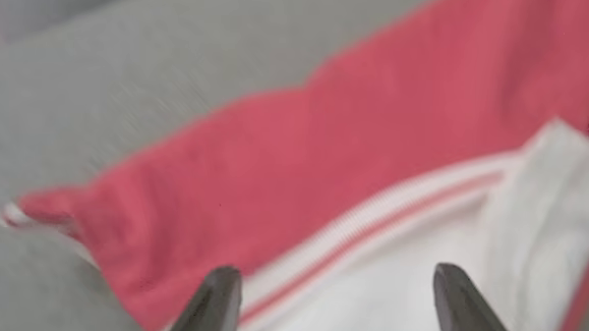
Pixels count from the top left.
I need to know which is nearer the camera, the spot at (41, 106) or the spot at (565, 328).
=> spot at (565, 328)
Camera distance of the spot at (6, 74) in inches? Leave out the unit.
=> 10.7
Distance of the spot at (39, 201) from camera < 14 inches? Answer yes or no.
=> Yes.
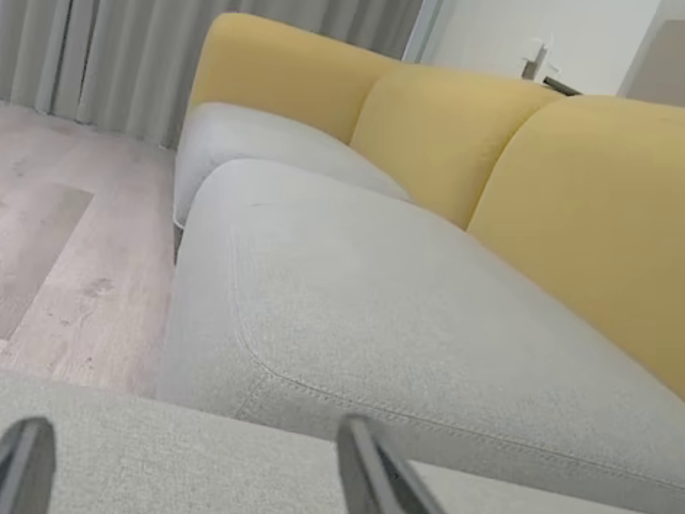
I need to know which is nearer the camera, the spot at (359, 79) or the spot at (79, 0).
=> spot at (359, 79)
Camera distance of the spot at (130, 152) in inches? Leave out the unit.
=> 119.4
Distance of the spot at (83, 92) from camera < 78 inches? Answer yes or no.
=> No.
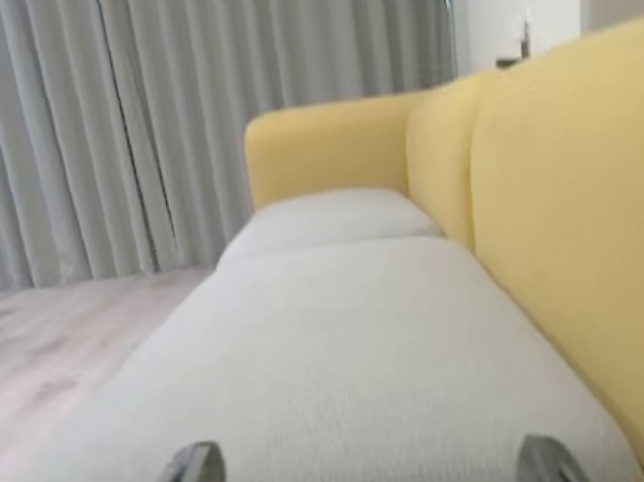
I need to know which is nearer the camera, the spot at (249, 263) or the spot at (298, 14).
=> spot at (249, 263)
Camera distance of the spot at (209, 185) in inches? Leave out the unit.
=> 144.5
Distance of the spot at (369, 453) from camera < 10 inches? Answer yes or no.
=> No.
